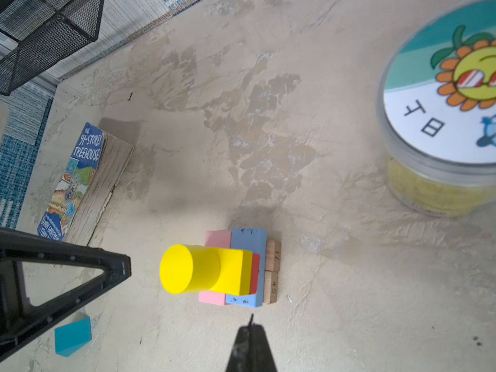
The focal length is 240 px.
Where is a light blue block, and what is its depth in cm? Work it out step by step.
Position in the image: (73, 335)
Endpoints: (68, 324), (77, 349)
Apparent span = sqrt((77 - 68)^2 + (349 - 324)^2) = 27 px
Physical span: about 3.3 cm
Distance = focal length * physical span / apparent span = 240 * 3.3 / 27 = 29.3 cm
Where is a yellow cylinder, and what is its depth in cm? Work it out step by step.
Position in the image: (190, 264)
Endpoints: (159, 269), (220, 269)
Apparent span = 220 - 159 = 61 px
Physical span: about 4.1 cm
Distance = focal length * physical span / apparent span = 240 * 4.1 / 61 = 16.1 cm
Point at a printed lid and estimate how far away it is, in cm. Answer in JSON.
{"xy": [492, 85], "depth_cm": 10.3}
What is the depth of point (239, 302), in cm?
20.0
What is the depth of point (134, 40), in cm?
45.9
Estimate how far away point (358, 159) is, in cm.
20.8
